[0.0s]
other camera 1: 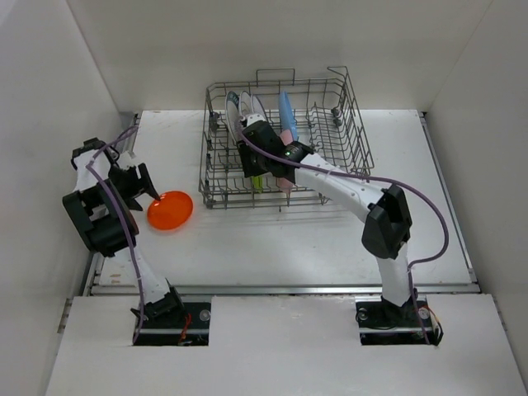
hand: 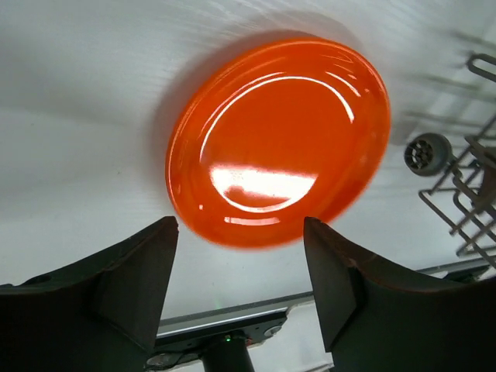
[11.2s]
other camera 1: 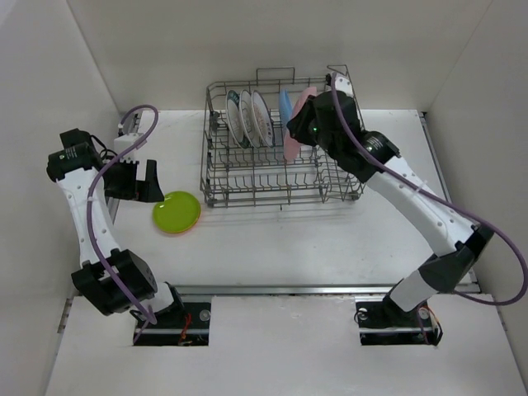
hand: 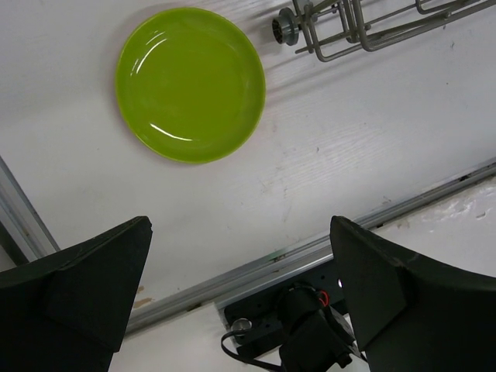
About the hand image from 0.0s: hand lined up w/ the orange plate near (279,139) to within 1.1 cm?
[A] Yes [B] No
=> [B]
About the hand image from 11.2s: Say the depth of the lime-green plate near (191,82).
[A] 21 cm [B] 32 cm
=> [B]
